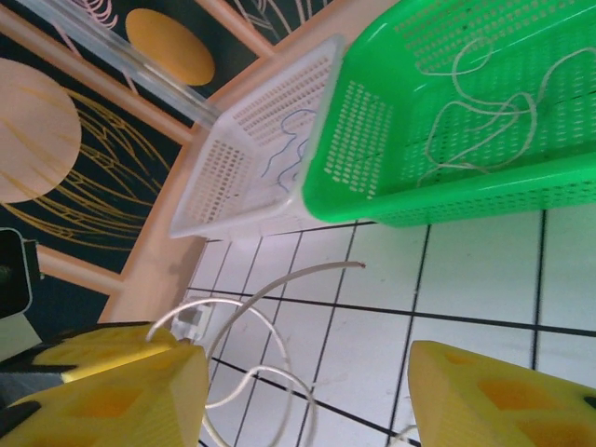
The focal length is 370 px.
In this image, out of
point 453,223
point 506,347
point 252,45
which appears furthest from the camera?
point 252,45

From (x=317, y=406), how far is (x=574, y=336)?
0.23 meters

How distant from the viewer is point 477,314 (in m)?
0.29

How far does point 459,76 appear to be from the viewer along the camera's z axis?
41.2cm

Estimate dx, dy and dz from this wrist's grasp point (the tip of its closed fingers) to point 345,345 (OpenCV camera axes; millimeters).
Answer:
(47, 86, 279)

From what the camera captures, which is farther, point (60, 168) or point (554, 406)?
point (60, 168)

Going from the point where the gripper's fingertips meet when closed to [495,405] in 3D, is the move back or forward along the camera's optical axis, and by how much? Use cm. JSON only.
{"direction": "back", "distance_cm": 2.6}

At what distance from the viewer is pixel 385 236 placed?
39.8cm

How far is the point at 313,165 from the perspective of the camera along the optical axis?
380 millimetres

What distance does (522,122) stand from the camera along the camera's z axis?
0.33 m

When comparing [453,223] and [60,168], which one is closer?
[453,223]

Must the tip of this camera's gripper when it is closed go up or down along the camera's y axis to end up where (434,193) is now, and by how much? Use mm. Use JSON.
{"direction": "up", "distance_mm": 57}

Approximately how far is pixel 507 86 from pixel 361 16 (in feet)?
0.84

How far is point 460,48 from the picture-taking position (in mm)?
400

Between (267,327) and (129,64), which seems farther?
(129,64)

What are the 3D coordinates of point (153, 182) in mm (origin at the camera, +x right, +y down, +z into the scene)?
(-304, -93, 772)

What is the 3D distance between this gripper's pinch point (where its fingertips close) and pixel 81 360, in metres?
0.10

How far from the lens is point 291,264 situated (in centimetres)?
50.2

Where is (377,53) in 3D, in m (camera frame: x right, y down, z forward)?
(0.093, -0.203, 0.428)

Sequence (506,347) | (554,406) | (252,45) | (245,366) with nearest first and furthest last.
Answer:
(554,406) < (506,347) < (245,366) < (252,45)

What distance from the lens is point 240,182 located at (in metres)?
0.71

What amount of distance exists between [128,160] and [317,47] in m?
0.46

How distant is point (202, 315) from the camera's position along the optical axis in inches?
23.24

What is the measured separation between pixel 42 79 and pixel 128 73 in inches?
6.10

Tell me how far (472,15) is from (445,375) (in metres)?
0.41

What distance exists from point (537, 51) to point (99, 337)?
42.8cm

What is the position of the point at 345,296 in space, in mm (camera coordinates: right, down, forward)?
(52, 76, 404)
